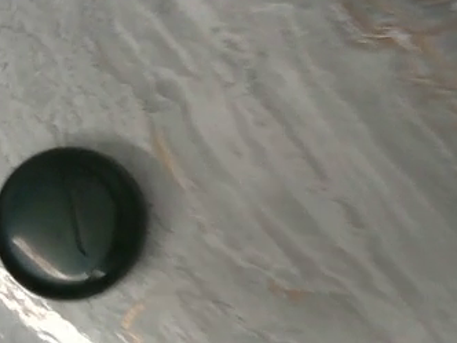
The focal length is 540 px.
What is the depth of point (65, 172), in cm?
16.8
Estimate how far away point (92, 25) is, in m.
0.18
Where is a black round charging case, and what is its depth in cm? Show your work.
Location: (70, 223)
Endpoints: (69, 146), (69, 299)
Size in the image = 299 - 146 = 153 px
Actual size ≈ 4.8 cm
Distance = focal length · actual size / size in the image = 540 · 4.8 / 153 = 16.9 cm
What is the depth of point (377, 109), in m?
0.17
